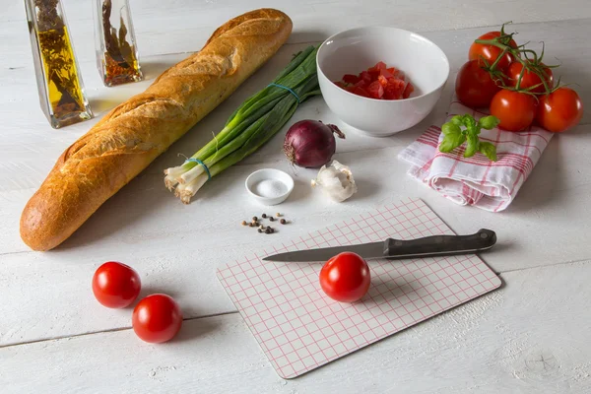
Estimate the real-world distance between the bunch of green onion seen at (249, 125) and the baguette seen at (149, 125). In cm, please. Format: JSON
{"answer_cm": 11.9}
How far does the kitchen knife lie from the point of view of this shot in cm? Format: JSON
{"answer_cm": 100.4}
Checking: how far is the folded kitchen cloth from my camera right now in cm? Format: JSON
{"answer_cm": 109.3}
What's the camera's distance to the bunch of green onion in cm? Format: JSON
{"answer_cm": 114.8}
The baguette is how far from the camera in cm? Format: JSON
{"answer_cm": 110.6}
Say which is nearer to the lens: the white ceramic bowl seen at (394, 55) or point (233, 248). Format: JSON
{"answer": "point (233, 248)"}
